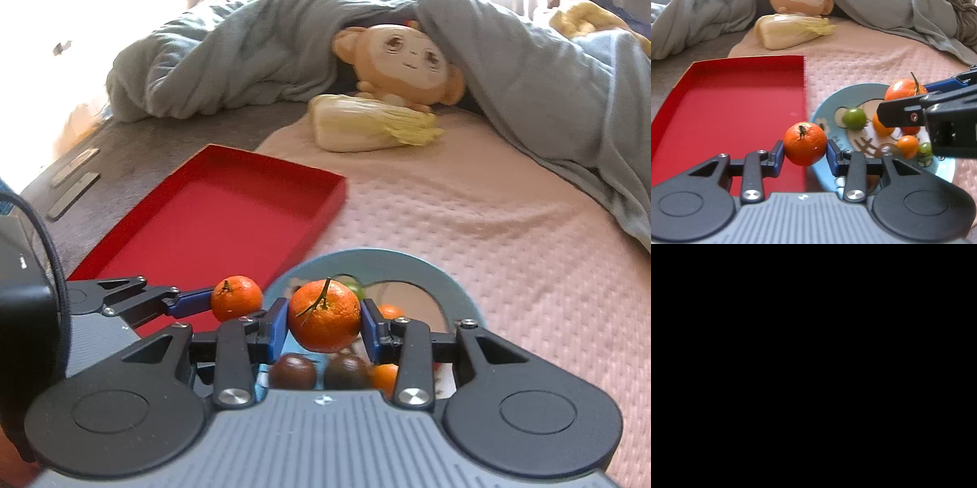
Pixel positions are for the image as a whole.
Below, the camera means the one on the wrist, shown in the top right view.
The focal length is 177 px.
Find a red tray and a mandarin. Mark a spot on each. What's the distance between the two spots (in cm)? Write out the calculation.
Red tray: pixel (730, 107), depth ≈ 26.6 cm
Mandarin: pixel (805, 144), depth ≈ 13.5 cm
Offset in the image plane ≈ 12.1 cm
Depth offset = 26.6 - 13.5 = 13.1 cm
Distance = √(offset in the image plane² + depth offset²) = √(12.1² + 13.1²) = 17.8 cm
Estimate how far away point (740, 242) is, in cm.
3.4
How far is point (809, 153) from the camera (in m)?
0.135
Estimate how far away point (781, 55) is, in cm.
31.1
